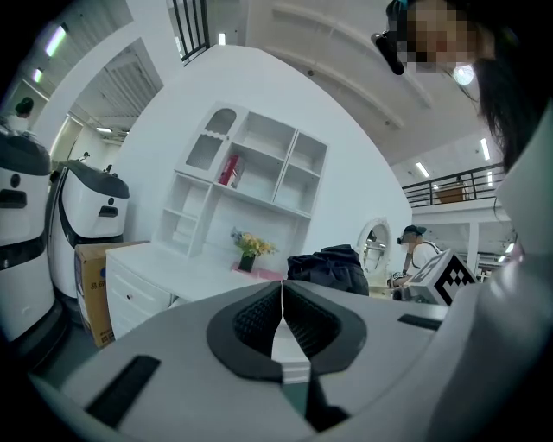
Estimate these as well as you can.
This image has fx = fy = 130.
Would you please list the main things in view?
White shelving unit, flowers, dark cloth, robots, cardboard box, people, gripper
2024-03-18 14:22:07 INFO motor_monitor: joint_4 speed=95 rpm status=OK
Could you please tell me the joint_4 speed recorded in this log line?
95 rpm
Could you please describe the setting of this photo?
It is a large indoor space with white walls, white furniture and an upper level with railings.
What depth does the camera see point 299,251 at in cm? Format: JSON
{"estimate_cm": 90.3}
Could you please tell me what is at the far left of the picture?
White and black robot-like machines
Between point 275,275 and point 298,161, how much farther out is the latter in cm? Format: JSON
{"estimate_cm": 18.8}
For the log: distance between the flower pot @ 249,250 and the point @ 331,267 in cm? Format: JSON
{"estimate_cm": 71.3}
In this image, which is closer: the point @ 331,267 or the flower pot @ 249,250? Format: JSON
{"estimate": "point @ 331,267"}
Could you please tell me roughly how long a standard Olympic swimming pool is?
A standard Olympic swimming pool is 50 metres long.
